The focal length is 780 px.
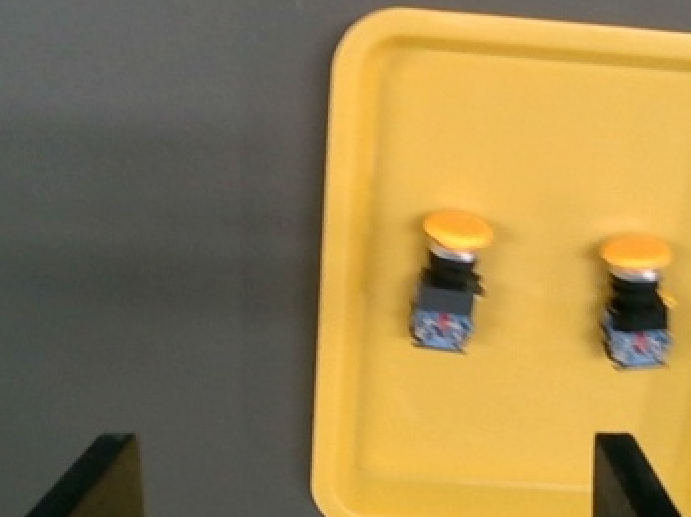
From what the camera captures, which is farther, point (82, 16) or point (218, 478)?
point (218, 478)

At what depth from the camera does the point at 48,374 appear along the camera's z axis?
52.8cm

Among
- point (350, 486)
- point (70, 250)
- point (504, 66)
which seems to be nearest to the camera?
point (504, 66)

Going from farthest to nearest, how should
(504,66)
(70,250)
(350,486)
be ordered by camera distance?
(350,486) > (70,250) > (504,66)

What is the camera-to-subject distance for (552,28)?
0.393m

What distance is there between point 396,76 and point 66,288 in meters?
0.248

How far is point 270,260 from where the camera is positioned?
487 millimetres

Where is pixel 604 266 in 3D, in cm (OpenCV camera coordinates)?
(16.1, 0.5, 47.2)

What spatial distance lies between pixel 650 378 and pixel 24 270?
40.5cm

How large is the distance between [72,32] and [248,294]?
0.187 m

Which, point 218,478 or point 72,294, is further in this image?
point 218,478

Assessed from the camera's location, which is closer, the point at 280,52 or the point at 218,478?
the point at 280,52

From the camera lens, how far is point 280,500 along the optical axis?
21.75 inches

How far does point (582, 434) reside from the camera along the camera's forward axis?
0.517 m

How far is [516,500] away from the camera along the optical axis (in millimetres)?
528

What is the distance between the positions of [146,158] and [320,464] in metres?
0.220

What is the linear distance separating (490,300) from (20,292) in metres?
0.297

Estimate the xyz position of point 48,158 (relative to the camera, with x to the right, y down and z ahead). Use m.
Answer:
(-0.177, -0.061, 0.473)

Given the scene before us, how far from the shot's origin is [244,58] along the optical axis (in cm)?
44.3

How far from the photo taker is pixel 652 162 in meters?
0.445

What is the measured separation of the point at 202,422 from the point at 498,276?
0.220 meters

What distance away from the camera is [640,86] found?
0.429m

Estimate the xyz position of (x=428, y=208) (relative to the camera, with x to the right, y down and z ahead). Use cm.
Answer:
(5.0, -3.1, 46.5)
